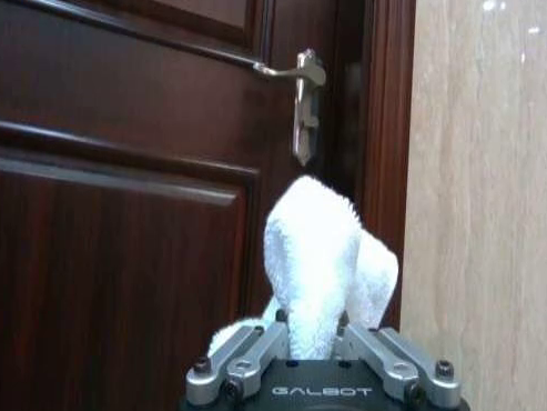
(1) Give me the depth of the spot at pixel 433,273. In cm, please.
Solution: 56 centimetres
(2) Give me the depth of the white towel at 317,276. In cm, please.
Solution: 18 centimetres
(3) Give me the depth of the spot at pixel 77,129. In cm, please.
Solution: 53 centimetres
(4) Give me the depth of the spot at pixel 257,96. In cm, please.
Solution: 60 centimetres
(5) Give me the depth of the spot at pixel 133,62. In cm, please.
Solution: 55 centimetres
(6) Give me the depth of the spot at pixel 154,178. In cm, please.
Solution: 55 centimetres
